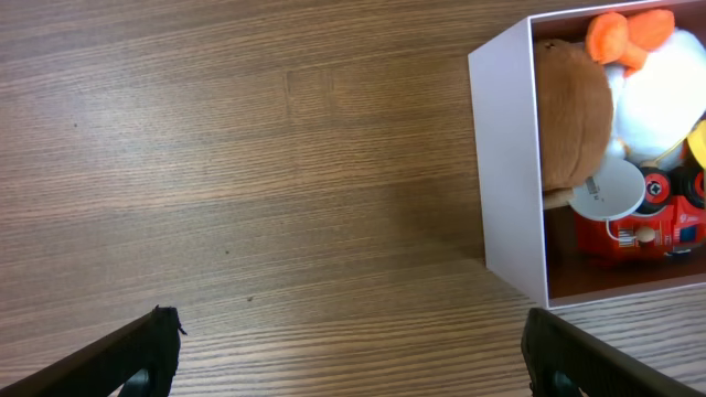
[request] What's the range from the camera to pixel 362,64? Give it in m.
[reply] 0.298 m.
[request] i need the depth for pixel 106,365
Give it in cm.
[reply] 6.8 cm.
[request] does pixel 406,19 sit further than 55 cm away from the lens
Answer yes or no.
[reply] No.
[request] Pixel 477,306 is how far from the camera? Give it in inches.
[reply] 13.1 in.
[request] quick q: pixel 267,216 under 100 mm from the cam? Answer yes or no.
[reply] No.
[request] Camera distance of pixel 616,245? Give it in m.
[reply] 0.270 m.
